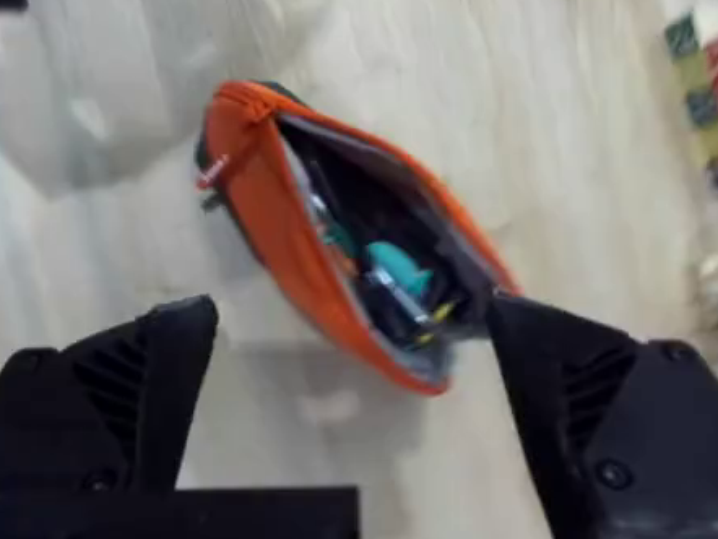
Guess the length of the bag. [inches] about 8.7 inches
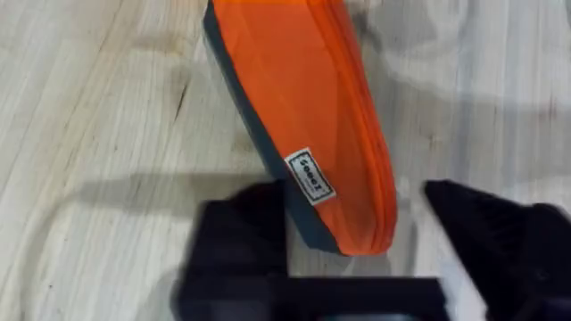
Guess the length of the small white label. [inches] about 1.3 inches
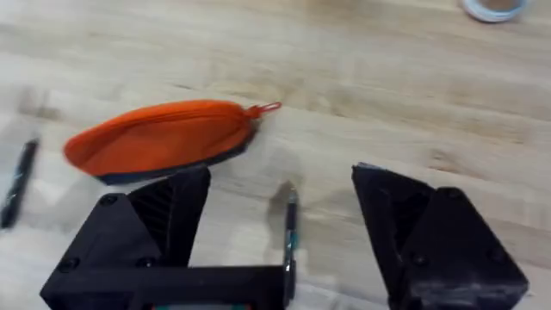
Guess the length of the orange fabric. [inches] about 8.8 inches
